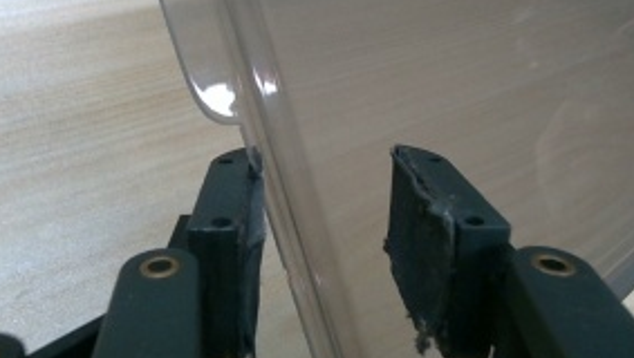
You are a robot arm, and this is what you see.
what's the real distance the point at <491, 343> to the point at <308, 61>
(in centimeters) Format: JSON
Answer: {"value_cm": 13.0}
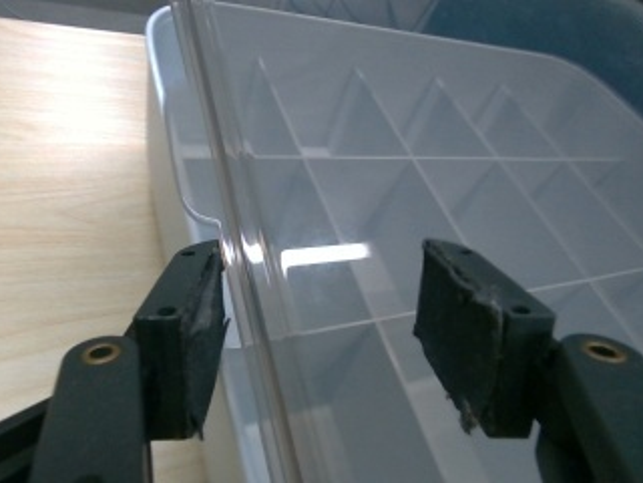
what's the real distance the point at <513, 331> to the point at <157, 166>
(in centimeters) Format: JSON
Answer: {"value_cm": 17.1}
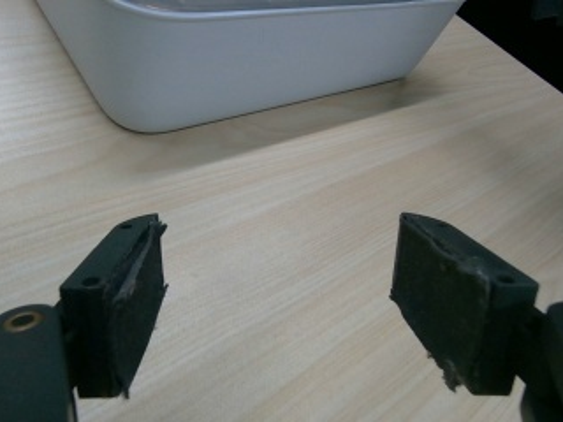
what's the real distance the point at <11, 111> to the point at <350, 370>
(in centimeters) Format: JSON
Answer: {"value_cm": 22.5}
